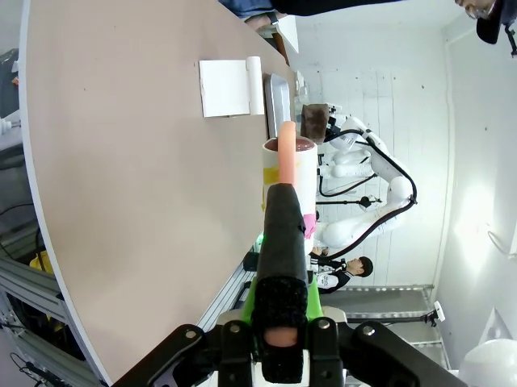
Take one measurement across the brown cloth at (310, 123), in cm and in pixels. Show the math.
Actual size ≈ 10.0 cm
Edges: (301, 123), (327, 124)
Size in pixels = √((327 − 301)² + (124 − 123)²) = 26 px
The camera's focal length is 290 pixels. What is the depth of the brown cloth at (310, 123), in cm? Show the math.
Distance = focal length × actual size ÷ size in pixels = 290 × 10.0 ÷ 26 = 111.5 cm
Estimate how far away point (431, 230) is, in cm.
380.9
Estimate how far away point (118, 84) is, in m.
0.285
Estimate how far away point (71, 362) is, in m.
0.532
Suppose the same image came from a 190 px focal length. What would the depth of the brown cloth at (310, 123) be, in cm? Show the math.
Distance = focal length × actual size ÷ size in pixels = 190 × 10.0 ÷ 26 = 73.1 cm
